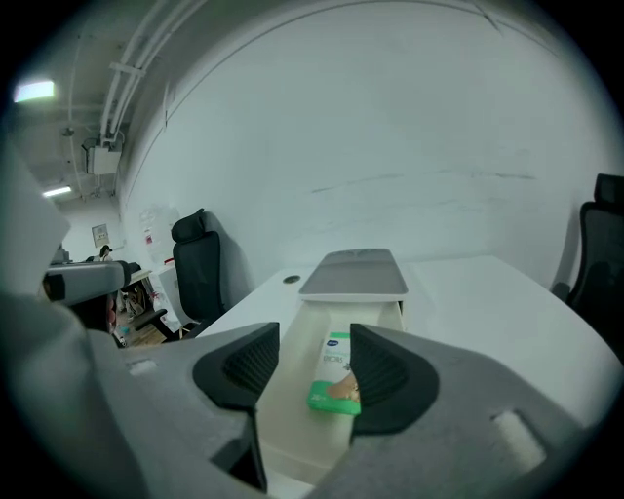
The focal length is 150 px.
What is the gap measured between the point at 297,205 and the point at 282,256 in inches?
9.82

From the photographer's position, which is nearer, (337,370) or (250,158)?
(337,370)

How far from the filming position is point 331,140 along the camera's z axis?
46.9cm

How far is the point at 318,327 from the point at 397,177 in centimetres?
51.4

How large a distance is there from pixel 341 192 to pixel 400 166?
0.227m

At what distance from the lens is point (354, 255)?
0.415 m

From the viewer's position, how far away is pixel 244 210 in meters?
0.673

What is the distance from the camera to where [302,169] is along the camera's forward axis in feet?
1.755

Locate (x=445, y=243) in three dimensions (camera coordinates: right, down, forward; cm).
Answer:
(48.4, -2.1, 43.3)

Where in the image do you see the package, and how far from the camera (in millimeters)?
(335, 375), 165 millimeters

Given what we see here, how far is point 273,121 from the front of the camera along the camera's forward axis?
19.88 inches

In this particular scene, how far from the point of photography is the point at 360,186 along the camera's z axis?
48.7 centimetres

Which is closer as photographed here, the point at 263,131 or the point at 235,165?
the point at 263,131

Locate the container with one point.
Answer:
(292,410)

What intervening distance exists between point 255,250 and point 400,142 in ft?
2.525

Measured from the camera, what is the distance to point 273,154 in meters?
0.551

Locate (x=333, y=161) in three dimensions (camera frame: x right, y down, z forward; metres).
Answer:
(0.077, -0.321, 0.491)

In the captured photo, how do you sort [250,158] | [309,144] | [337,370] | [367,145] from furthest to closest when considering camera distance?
[250,158], [309,144], [367,145], [337,370]

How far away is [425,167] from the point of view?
1.284ft
